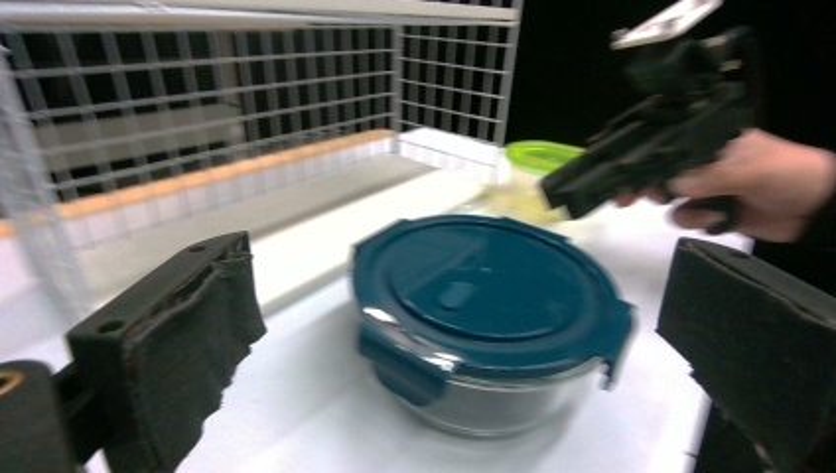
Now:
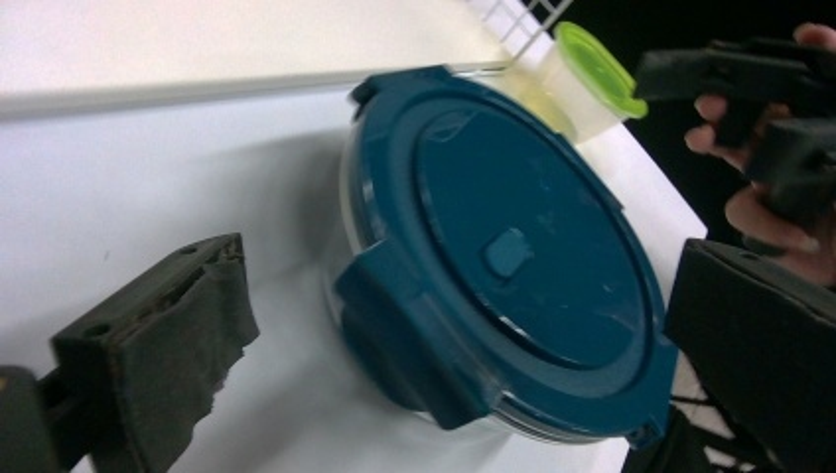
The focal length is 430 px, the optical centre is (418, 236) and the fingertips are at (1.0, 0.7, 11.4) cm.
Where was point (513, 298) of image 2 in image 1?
[465, 316]
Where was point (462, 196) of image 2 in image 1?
[424, 278]
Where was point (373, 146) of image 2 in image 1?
[359, 277]
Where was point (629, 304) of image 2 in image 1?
[576, 292]
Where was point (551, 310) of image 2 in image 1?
[499, 314]
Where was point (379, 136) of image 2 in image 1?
[362, 273]
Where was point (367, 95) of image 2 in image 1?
[356, 257]
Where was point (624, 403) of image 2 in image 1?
[578, 344]
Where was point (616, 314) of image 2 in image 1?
[562, 301]
